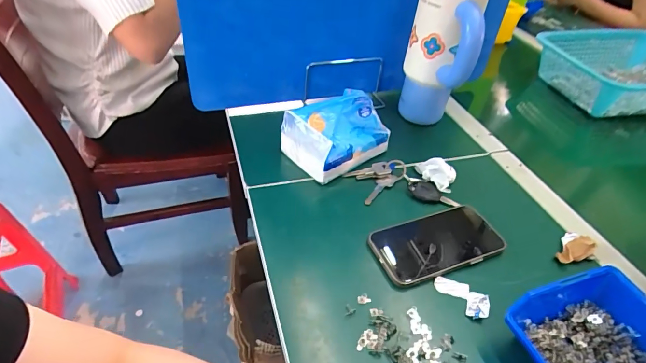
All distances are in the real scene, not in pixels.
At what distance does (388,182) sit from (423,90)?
178 mm

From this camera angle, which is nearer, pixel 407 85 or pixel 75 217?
pixel 407 85

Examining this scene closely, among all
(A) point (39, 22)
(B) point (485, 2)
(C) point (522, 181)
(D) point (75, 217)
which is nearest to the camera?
(B) point (485, 2)

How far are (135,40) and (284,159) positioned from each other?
0.381m

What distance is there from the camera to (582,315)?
386mm

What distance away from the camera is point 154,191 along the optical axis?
4.925 feet

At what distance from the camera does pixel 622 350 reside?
0.365 meters

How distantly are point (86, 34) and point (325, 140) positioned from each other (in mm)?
602

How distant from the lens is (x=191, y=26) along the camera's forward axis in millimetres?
544

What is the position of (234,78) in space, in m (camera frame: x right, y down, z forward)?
(-0.146, -0.169, 0.618)

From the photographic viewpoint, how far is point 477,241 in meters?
0.454

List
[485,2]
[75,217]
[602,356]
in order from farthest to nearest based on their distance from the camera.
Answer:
[75,217] → [485,2] → [602,356]

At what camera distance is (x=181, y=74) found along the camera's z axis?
101.6 centimetres

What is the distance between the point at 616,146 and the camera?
0.832 meters

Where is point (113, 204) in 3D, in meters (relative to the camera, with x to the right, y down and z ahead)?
(-0.799, 0.088, 1.436)

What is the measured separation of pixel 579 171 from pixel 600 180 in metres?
0.050

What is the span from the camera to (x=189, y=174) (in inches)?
39.78

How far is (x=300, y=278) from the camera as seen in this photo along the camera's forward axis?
1.339 ft

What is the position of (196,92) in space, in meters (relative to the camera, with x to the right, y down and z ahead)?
(-0.208, -0.146, 0.618)

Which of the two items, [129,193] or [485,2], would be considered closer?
[485,2]

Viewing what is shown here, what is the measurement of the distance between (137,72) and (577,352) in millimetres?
994

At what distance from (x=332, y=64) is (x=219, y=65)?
0.188 meters

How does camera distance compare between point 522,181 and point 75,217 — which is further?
point 75,217
